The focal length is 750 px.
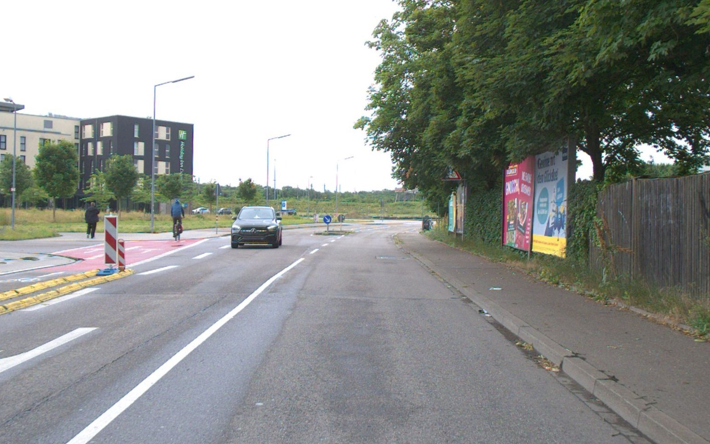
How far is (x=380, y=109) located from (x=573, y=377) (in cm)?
2184

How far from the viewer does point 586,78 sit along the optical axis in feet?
35.7

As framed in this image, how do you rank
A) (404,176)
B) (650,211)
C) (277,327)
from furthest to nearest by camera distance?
1. (404,176)
2. (650,211)
3. (277,327)

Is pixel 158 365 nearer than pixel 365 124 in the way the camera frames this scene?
Yes

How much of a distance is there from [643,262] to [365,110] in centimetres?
1818

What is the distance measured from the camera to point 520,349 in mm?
8432

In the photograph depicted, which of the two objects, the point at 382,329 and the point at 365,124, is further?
the point at 365,124

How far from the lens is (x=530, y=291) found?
44.1 ft

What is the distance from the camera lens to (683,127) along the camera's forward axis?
53.9 ft

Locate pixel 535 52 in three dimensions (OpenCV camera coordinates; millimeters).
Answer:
(3040, -2716, 12526)

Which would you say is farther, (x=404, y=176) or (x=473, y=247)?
(x=404, y=176)

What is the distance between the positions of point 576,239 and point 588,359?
944cm

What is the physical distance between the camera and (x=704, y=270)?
10.5 m

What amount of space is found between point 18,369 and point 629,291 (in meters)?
8.29

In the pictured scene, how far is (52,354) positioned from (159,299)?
4680mm

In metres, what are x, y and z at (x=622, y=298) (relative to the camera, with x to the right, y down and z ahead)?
(4.16, 1.14, 11.61)

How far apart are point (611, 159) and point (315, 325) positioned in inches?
542

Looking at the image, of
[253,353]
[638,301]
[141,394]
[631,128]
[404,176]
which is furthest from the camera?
[404,176]

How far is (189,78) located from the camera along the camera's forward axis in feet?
144

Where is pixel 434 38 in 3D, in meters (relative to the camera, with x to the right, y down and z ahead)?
(2.01, -4.39, 18.66)

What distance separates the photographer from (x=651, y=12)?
30.3 ft

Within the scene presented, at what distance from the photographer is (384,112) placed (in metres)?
28.7

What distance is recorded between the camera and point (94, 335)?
8.85 metres
